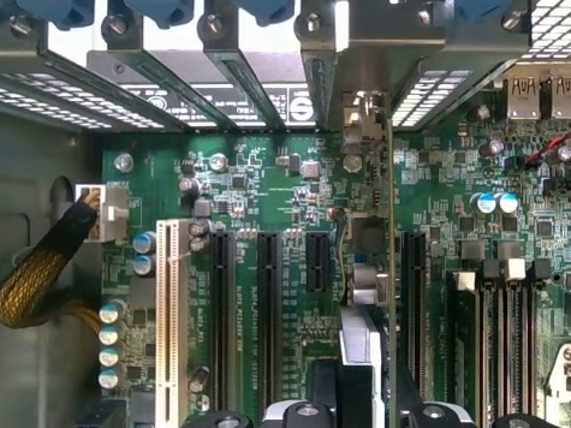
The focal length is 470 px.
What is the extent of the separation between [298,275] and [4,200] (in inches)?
4.48

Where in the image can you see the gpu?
(362, 296)

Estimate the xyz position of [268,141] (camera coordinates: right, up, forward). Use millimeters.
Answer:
(-7, 32, 209)

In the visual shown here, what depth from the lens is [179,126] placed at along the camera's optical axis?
0.656ft

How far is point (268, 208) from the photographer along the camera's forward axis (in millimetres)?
209

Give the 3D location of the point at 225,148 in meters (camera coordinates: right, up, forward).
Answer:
(-0.026, 0.029, 0.211)

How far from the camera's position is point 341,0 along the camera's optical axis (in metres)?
0.094

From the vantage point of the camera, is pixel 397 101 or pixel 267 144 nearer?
pixel 397 101

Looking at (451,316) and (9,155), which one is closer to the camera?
(9,155)

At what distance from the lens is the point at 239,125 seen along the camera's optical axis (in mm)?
198

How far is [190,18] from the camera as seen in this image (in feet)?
0.310

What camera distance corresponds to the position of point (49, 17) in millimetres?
94

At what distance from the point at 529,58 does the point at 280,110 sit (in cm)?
9.4

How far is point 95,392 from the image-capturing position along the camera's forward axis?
0.730ft

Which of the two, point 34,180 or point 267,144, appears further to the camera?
point 267,144

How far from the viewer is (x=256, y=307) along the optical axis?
20.9 centimetres

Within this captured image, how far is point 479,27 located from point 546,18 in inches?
1.97

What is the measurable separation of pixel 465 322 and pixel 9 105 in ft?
0.579
